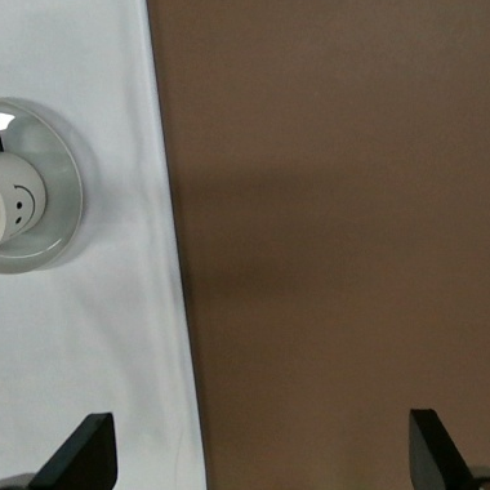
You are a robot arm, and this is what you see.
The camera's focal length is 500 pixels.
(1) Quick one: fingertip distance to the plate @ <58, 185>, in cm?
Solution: Approx. 44.3 centimetres.
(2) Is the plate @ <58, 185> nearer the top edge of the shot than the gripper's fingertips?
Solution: Yes.
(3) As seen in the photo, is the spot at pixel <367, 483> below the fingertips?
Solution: Yes.
